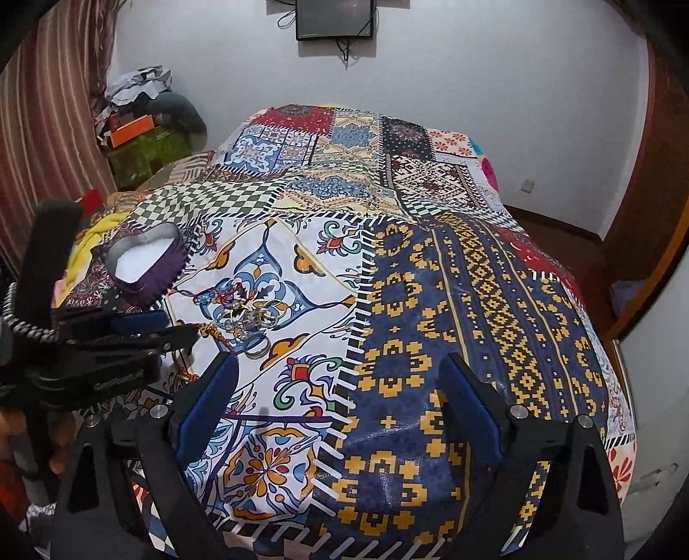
Okay, how far behind point (413, 290) does point (358, 210) sit? Tell me briefly.
Answer: 0.095 metres.
Okay, how far behind point (188, 318) does point (194, 93) sit? Tell me briefly.
Answer: 1.011 metres.
Okay, how far behind point (373, 437) does point (322, 365) sit? Tell me briefly.
Answer: 0.052 metres.
Please report the distance between the lens and point (195, 298). Tell me briefly.
Answer: 0.229 metres from the camera.
